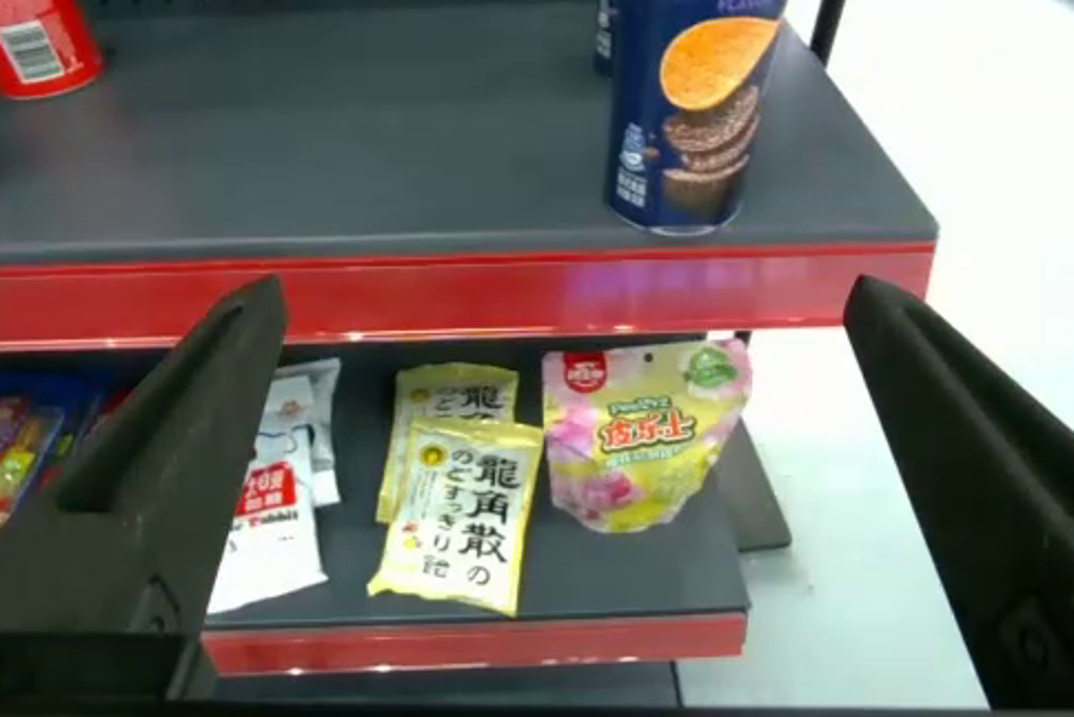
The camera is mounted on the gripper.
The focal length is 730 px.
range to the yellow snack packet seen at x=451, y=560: 65.4 centimeters
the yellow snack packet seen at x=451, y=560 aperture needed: 12.0 centimeters
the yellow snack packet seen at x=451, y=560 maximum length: 17.5 centimeters
